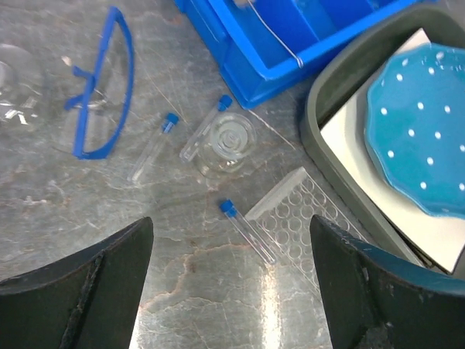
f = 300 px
(1) Would moving the gripper 10 cm in its pointing direction leave it still before the dotted plate near 422,128? Reply YES or NO.
Solution: YES
(2) Is the blue bin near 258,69 less than 10 cm from the gripper's fingertips? Reply YES or NO.
Solution: NO
(3) which way to nudge the arm for the dotted plate near 422,128, left or right
Solution: right
